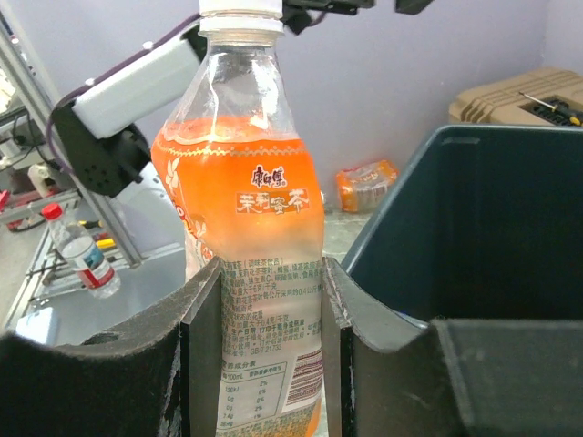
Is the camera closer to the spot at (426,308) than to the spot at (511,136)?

No

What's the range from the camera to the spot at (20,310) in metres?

0.868 m

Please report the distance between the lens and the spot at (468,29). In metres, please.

0.809 m

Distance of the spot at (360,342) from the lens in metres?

0.067 m

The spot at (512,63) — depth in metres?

0.872 m

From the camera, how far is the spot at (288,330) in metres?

0.134 m

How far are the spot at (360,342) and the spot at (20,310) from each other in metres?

1.024 m

